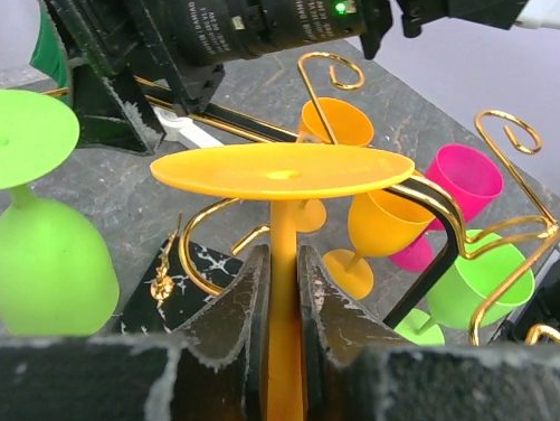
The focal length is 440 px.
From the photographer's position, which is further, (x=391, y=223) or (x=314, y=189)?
(x=391, y=223)

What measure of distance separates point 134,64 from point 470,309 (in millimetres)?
353

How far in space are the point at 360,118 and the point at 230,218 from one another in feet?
0.695

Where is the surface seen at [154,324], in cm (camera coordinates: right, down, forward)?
(-12.8, 11.6, 45.3)

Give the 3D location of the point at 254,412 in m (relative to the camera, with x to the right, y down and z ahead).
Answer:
(-0.004, 0.033, 0.073)

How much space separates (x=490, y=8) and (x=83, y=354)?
0.238 metres

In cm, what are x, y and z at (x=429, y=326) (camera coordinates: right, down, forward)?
(16.3, 12.6, 47.4)

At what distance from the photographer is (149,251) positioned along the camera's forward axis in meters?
0.524

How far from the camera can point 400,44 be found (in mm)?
916

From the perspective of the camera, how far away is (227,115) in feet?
0.937

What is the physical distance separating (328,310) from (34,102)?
221 millimetres

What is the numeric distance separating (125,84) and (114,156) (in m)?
0.394

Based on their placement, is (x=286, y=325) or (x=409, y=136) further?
(x=409, y=136)

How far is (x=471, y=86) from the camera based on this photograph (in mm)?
851

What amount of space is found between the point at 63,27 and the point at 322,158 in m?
0.158

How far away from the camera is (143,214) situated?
55.4cm

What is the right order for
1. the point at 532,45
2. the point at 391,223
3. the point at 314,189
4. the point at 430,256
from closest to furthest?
the point at 314,189, the point at 391,223, the point at 430,256, the point at 532,45

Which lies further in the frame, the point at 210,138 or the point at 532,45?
the point at 532,45

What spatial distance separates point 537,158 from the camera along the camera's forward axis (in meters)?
0.824

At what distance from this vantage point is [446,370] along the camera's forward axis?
0.032 m

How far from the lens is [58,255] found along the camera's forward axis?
276 millimetres

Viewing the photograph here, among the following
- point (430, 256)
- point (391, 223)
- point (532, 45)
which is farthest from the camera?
point (532, 45)

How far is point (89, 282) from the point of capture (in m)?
0.297
